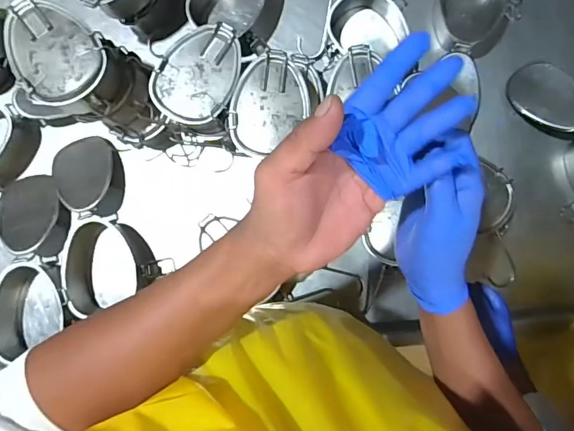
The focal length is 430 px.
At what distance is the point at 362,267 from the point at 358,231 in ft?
1.44

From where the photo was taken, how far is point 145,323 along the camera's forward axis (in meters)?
0.33

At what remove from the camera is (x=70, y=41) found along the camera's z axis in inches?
23.83

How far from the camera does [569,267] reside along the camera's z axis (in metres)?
0.73

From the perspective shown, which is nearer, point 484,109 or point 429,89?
point 429,89

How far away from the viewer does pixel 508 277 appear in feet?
2.38

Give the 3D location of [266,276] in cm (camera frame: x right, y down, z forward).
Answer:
(-1.4, 4.5, 32.5)

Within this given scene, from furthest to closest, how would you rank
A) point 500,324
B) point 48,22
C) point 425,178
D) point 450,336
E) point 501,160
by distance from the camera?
1. point 501,160
2. point 500,324
3. point 48,22
4. point 450,336
5. point 425,178

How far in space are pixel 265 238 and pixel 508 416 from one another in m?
0.30

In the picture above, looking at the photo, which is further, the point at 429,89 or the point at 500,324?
the point at 500,324

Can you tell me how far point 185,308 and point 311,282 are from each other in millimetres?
454

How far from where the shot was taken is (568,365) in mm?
653

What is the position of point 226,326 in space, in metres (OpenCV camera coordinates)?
(-0.046, 0.085, 0.346)

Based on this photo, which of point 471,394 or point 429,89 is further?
point 471,394

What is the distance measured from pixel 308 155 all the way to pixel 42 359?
259 mm

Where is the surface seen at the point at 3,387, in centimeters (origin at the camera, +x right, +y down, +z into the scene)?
(-21.1, 12.7, 34.7)

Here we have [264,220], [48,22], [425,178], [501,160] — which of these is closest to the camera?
[264,220]

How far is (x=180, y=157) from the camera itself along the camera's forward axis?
78.7 centimetres

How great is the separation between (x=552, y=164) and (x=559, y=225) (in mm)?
112

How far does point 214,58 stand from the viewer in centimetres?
65.5

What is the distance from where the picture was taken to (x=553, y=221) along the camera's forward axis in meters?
0.74

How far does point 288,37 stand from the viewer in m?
0.78

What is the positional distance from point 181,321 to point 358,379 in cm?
14.9
